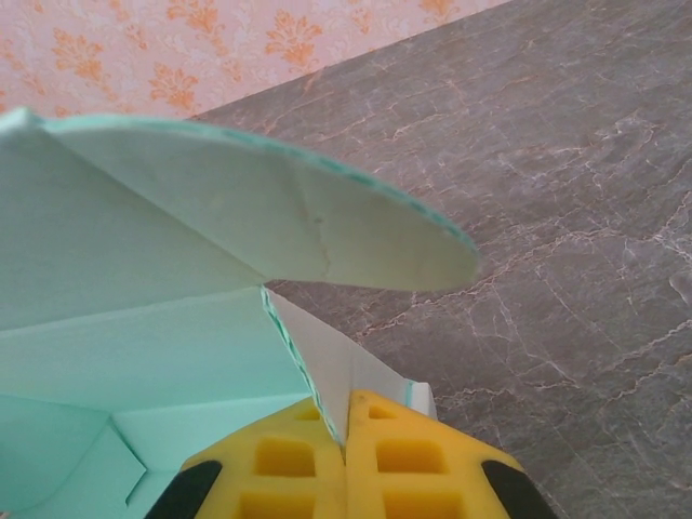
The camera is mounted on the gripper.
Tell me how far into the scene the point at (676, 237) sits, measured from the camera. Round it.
19 cm
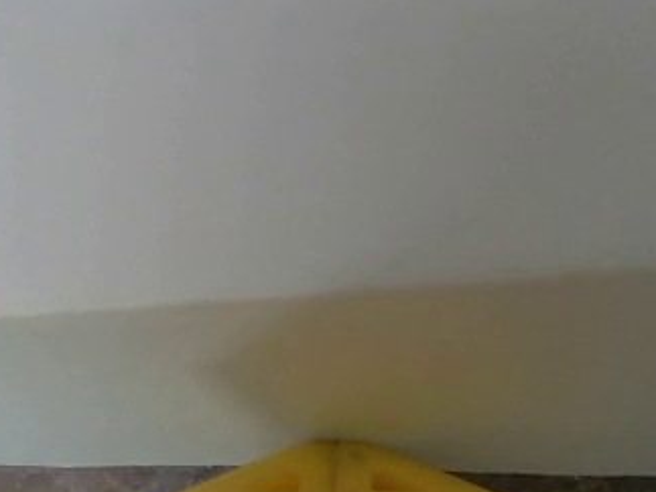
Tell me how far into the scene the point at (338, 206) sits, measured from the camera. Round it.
7 cm
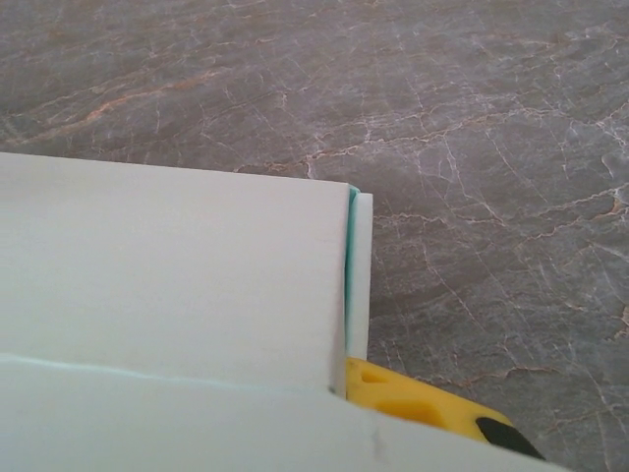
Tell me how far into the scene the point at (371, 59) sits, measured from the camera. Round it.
24 cm
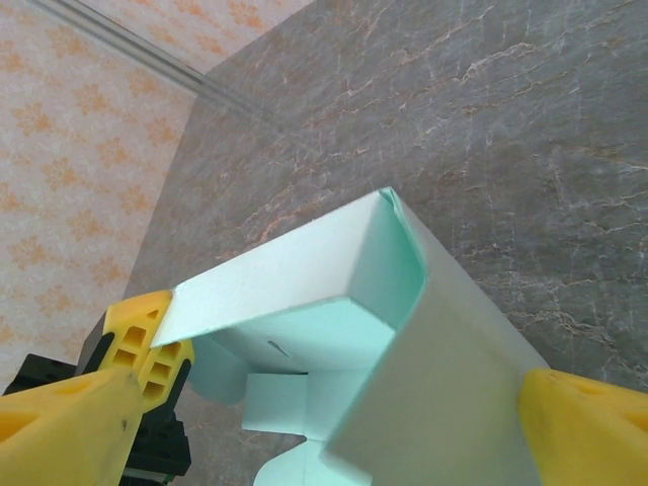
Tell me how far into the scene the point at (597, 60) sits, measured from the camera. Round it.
18 cm
